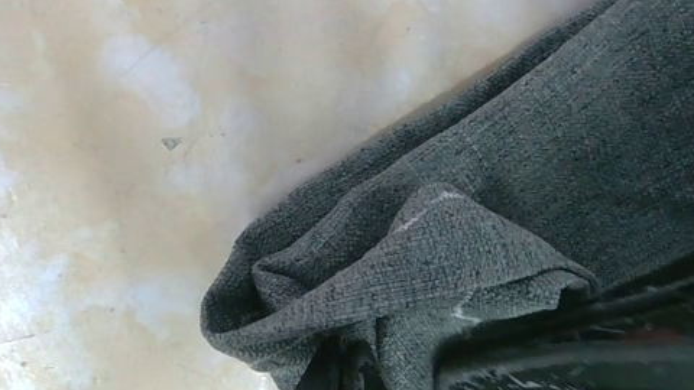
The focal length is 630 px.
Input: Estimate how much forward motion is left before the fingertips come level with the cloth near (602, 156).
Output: 5.1 centimeters
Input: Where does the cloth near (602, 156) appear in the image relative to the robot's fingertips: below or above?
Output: Above
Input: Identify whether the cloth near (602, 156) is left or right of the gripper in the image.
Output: Right
